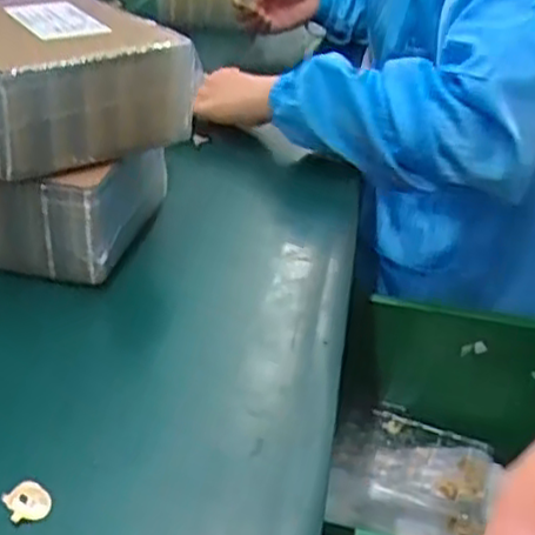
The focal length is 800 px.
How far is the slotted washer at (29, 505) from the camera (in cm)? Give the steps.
Edges: (9, 516), (51, 497)
True span ≈ 2.3 cm
Apparent span = √((51 - 9)² + (516 - 497)²) = 46 px
Depth = focal length · true span / apparent span = 800 · 2.3 / 46 = 40.0 cm
